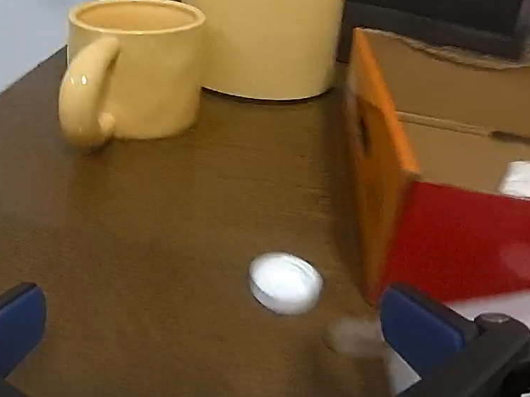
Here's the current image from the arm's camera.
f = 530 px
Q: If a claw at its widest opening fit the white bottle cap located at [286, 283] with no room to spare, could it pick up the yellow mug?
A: no
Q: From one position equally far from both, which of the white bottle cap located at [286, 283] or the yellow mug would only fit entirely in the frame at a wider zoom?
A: the yellow mug
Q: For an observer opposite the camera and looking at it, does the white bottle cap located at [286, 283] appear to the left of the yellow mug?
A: yes
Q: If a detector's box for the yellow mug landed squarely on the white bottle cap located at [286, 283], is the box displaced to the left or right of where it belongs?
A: right
